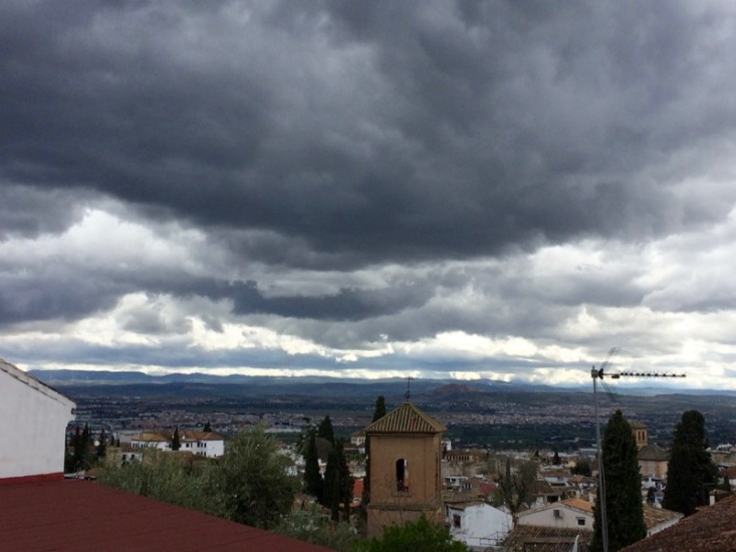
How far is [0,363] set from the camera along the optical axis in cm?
1142

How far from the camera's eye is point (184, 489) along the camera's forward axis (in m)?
20.1

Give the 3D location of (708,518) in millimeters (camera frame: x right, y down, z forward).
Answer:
(6146, 4377, 13602)

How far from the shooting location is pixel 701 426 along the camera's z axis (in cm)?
4655

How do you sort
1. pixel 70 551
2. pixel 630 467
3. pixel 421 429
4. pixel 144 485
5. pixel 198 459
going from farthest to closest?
pixel 198 459, pixel 630 467, pixel 421 429, pixel 144 485, pixel 70 551

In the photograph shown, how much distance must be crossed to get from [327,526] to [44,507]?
16941 millimetres

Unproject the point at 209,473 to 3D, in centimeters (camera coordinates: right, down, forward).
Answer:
(-491, 611, 2353)

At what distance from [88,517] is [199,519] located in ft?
4.54

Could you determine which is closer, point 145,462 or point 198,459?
point 145,462

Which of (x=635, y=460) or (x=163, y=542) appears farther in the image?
(x=635, y=460)

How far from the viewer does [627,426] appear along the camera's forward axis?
112 feet

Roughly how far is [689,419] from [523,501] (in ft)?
76.3

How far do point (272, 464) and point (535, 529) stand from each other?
2077 cm

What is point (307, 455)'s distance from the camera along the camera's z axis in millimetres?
58243

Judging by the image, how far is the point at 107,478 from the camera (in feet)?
69.0

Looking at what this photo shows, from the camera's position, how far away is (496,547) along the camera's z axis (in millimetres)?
39518

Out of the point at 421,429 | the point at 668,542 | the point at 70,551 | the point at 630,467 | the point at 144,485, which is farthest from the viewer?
the point at 630,467

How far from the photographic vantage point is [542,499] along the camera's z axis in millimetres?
69443

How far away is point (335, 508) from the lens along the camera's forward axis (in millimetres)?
48870

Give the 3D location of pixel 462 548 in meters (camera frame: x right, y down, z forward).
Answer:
(2.35, 6.78, 18.80)

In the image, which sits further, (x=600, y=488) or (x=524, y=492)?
(x=524, y=492)

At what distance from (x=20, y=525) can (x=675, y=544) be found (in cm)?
871

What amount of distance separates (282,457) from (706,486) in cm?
3197
